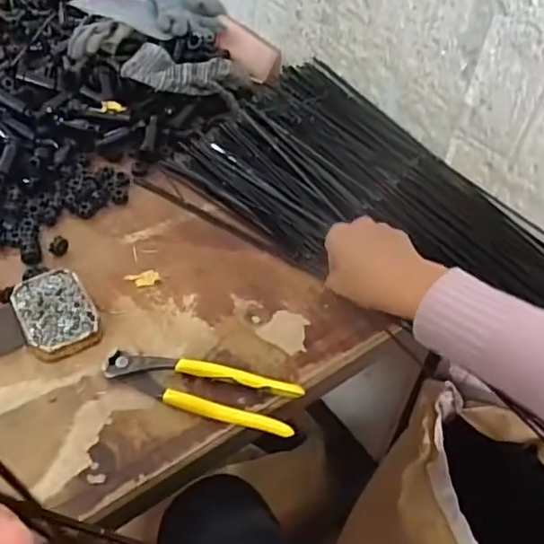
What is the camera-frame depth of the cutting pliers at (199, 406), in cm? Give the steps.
Edge pixels: (113, 352), (298, 397)
Actual size parallel to the image plane: about 15.9 cm
Size in pixels = sqrt((298 - 113)^2 + (397 - 352)^2) = 190 px
Focal length: about 580 px
Depth = focal length * actual size / size in pixels = 580 * 15.9 / 190 = 48.5 cm
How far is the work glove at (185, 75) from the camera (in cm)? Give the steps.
Edge pixels: (126, 61), (251, 88)
Actual size parallel to the image plane: about 16.3 cm
Size in pixels = sqrt((251 - 126)^2 + (88 - 61)^2) = 128 px
Depth = focal length * actual size / size in pixels = 580 * 16.3 / 128 = 73.9 cm
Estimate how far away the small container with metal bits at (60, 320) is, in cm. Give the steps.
Edge pixels: (41, 273), (72, 354)
Actual size parallel to the image plane: about 7.8 cm
Size in pixels = sqrt((72 - 41)^2 + (354 - 273)^2) = 87 px
Depth = focal length * actual size / size in pixels = 580 * 7.8 / 87 = 52.0 cm
